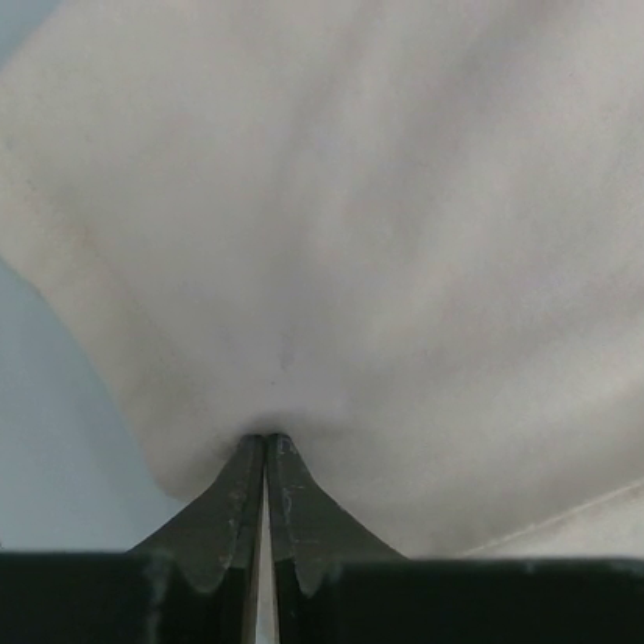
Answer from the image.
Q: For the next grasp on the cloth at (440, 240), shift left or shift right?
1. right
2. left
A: 1.
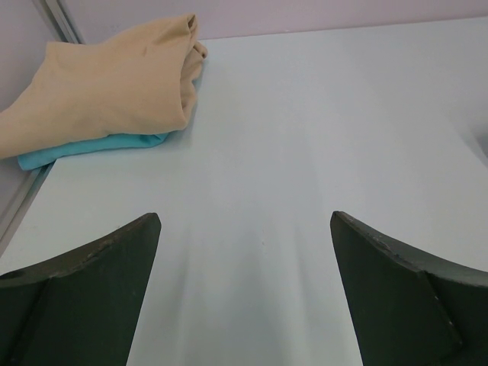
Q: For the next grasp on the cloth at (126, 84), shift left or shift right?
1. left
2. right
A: 1.
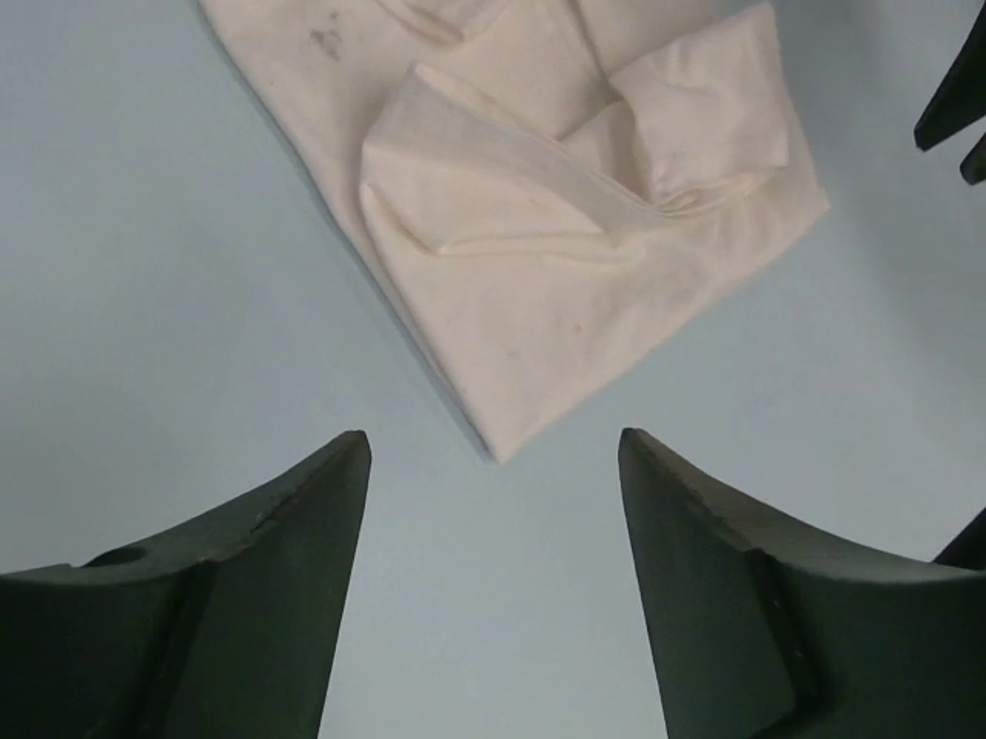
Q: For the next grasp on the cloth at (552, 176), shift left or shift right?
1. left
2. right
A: 2.
